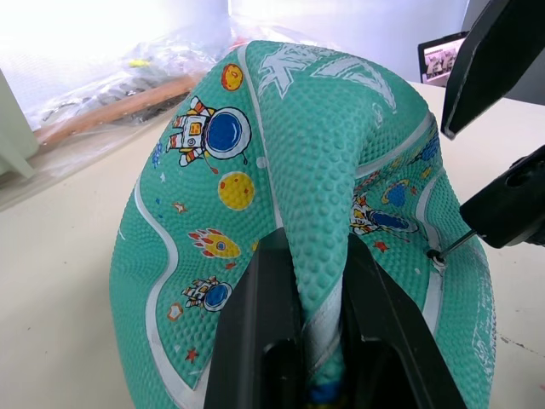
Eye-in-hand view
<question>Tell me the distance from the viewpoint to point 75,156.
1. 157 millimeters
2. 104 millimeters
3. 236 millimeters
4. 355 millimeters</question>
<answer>4</answer>
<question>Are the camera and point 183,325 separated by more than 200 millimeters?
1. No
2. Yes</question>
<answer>1</answer>
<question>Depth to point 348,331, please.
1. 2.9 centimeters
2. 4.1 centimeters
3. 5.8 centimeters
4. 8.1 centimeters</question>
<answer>3</answer>
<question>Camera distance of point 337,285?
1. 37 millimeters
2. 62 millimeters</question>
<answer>2</answer>
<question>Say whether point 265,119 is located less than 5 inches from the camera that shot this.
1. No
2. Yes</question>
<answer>2</answer>
